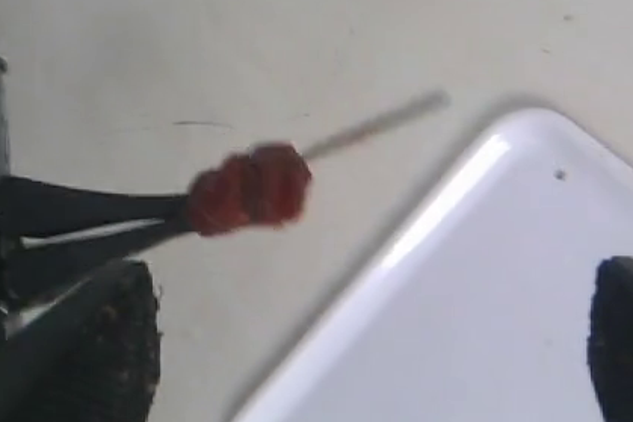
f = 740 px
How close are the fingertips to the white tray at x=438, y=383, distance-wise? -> 242 millimetres
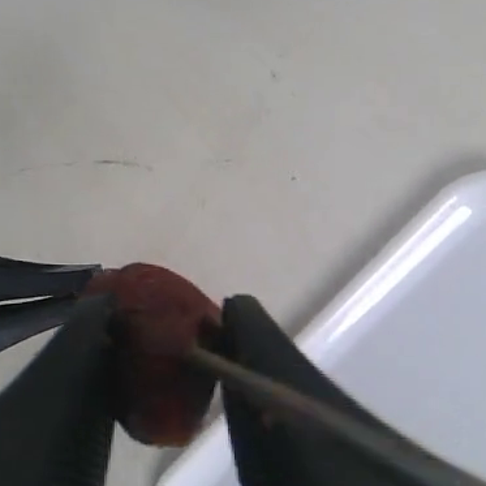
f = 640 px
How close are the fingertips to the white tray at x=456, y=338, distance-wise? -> 197 millimetres
